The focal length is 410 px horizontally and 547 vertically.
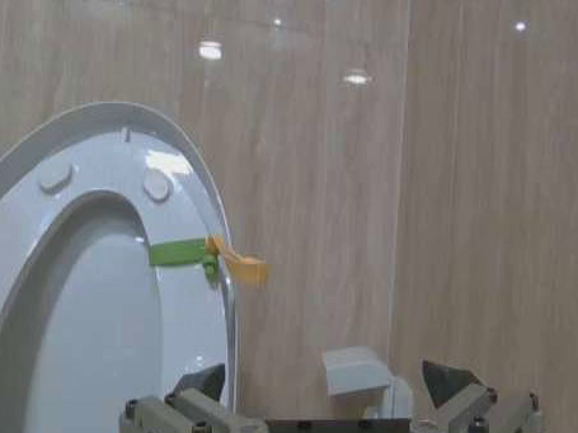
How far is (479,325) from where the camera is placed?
511 millimetres

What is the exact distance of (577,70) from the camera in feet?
1.25

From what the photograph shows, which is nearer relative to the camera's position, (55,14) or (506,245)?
(506,245)

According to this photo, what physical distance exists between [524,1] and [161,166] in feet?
1.57

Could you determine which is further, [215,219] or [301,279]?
[301,279]

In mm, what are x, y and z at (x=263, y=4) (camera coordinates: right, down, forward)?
(-50, -324, 868)

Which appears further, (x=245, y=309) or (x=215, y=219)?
(x=245, y=309)

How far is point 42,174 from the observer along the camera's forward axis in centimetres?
55.3

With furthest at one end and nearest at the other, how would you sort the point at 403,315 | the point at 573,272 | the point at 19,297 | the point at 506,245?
the point at 403,315 > the point at 19,297 > the point at 506,245 > the point at 573,272

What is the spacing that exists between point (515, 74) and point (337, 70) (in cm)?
41.6

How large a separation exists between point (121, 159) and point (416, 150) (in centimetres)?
53.7

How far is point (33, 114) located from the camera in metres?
0.83

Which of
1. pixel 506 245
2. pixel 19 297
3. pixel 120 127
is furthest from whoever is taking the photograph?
pixel 120 127

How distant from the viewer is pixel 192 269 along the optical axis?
0.52 m

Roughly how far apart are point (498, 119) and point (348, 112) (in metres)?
0.37

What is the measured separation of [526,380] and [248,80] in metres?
0.64

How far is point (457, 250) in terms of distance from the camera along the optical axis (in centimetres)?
59.4

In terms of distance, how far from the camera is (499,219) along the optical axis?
489 mm

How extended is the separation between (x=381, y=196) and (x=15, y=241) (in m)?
0.60

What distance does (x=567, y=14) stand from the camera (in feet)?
1.33

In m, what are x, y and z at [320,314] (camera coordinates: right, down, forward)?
(0.062, 0.142, 0.792)

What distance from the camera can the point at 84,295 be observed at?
0.56 m

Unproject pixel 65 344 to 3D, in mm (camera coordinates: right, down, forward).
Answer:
(-294, 127, 550)
